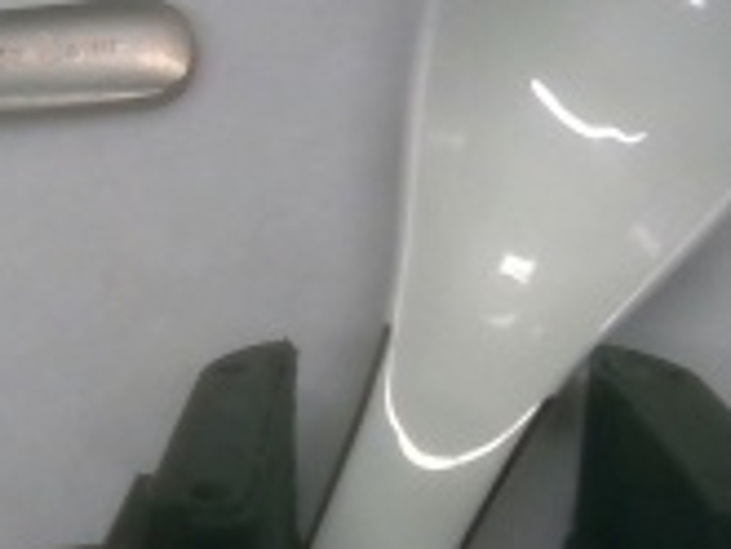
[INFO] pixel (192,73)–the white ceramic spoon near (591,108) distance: 0.052 m.
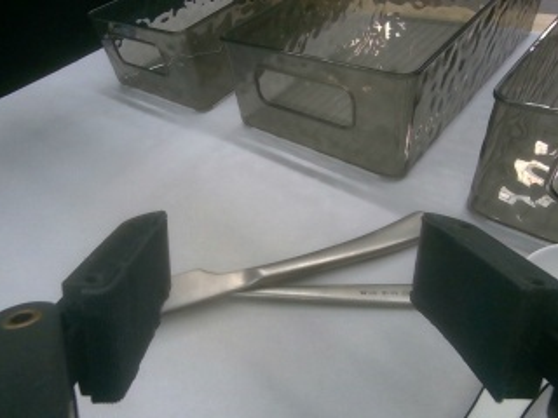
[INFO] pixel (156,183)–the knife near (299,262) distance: 0.142 m.
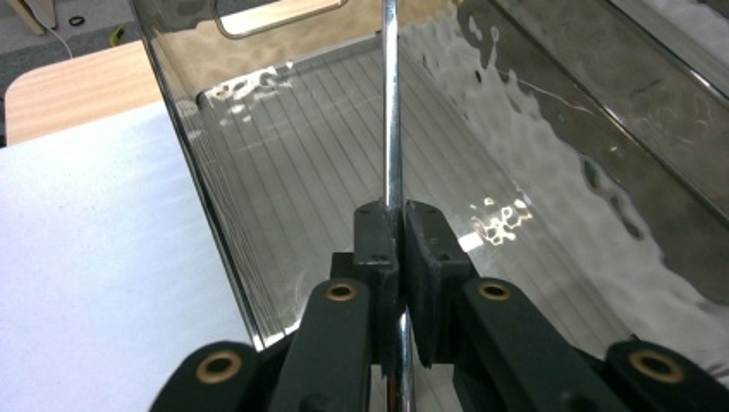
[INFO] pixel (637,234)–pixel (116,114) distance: 0.315 m.
